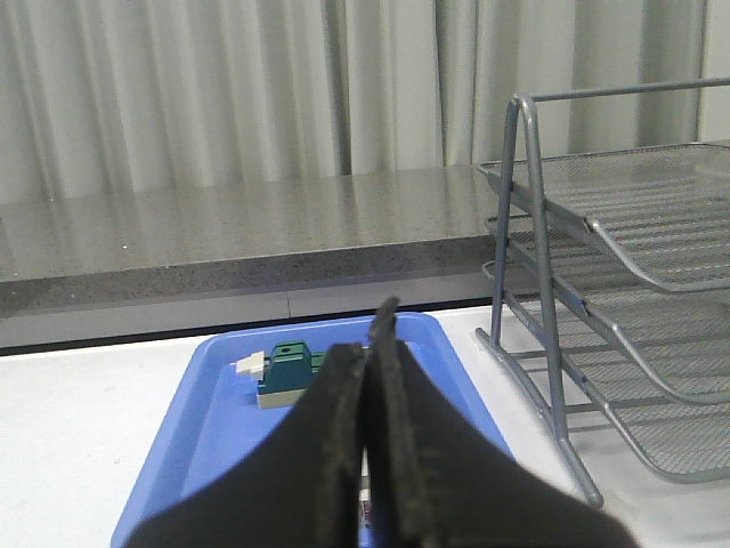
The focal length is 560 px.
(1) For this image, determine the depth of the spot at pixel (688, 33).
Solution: approximately 121.5 centimetres
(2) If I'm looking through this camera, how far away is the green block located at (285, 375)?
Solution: approximately 51.7 centimetres
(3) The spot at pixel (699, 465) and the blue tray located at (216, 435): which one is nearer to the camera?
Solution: the spot at pixel (699, 465)
